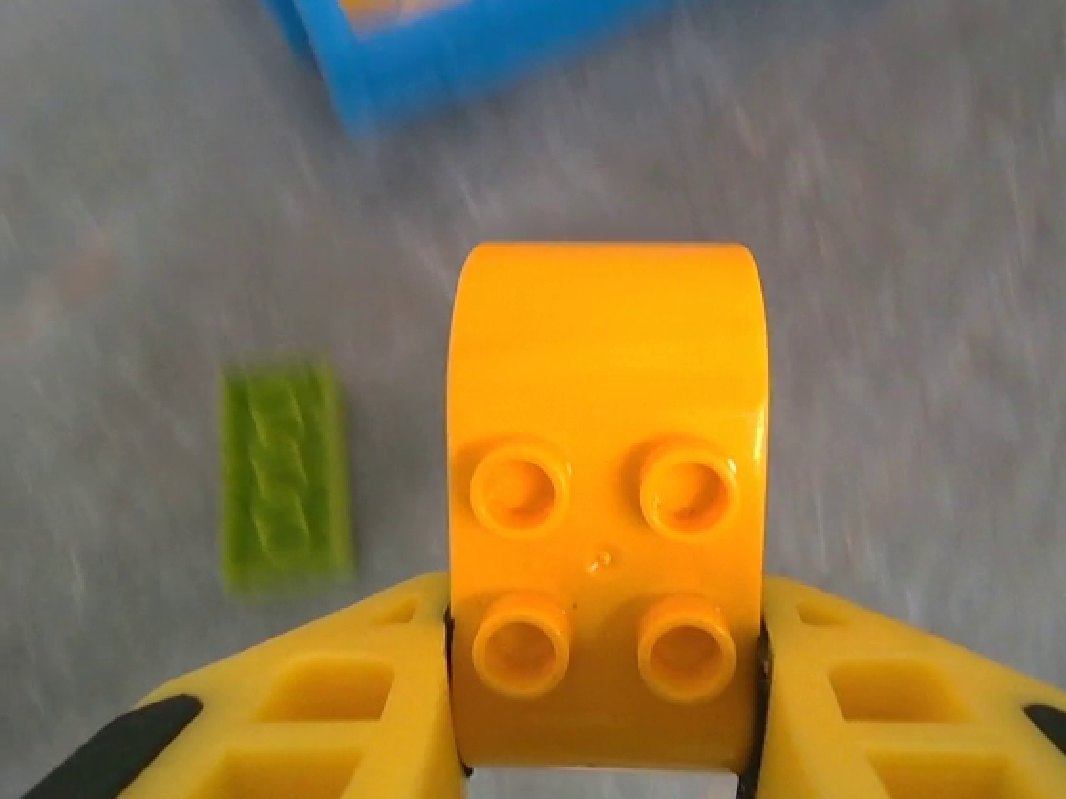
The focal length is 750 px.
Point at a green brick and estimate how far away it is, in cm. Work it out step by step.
Pixel: (289, 475)
Endpoints: (275, 361), (289, 594)
Apparent size = √((289 - 275)² + (594 - 361)²) = 233 px
Actual size ≈ 7.0 cm
Distance = focal length · actual size / apparent size = 750 · 7.0 / 233 = 22.5 cm
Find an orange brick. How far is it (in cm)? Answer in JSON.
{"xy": [608, 455], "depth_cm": 7.3}
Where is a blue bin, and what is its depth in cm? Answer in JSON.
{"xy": [570, 44], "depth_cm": 29.3}
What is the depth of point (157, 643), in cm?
21.6
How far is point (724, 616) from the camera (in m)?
0.075
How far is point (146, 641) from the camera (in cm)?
21.5
